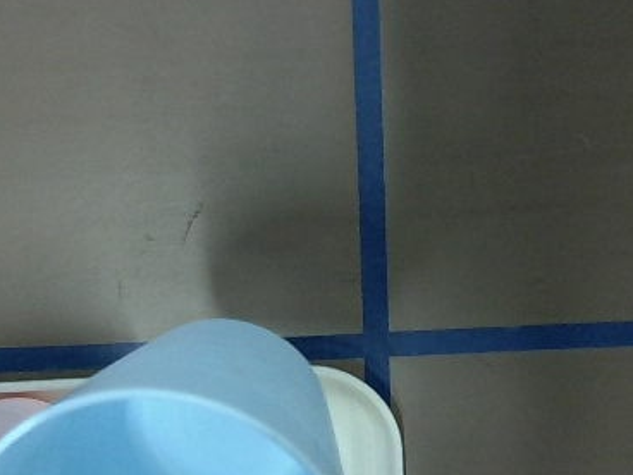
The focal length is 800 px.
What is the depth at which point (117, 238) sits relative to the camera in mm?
307

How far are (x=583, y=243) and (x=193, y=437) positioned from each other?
16.8cm

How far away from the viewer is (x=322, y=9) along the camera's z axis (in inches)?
11.71

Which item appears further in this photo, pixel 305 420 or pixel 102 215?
pixel 102 215

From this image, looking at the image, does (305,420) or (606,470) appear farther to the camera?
(606,470)

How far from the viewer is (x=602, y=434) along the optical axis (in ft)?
1.028

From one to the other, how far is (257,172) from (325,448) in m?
0.156

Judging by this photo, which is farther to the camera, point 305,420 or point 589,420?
point 589,420

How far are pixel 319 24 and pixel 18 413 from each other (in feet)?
0.585

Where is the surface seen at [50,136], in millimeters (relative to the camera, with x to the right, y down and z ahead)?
(-101, -38, 303)

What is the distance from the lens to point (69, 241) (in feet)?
1.006

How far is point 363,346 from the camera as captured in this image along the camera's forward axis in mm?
311

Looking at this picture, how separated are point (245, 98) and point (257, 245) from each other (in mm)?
55

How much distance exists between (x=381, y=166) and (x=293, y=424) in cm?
16.0

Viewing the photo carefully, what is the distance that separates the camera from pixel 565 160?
30.3cm

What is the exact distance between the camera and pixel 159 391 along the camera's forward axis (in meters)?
0.147

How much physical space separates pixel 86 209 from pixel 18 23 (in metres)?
0.073

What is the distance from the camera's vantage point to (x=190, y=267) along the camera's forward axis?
308mm

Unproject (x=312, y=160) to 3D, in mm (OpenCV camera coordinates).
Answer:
(-2, -29, 303)

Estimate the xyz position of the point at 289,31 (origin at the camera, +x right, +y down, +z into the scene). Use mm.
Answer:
(-10, -76, 298)

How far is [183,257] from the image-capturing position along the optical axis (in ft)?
1.008
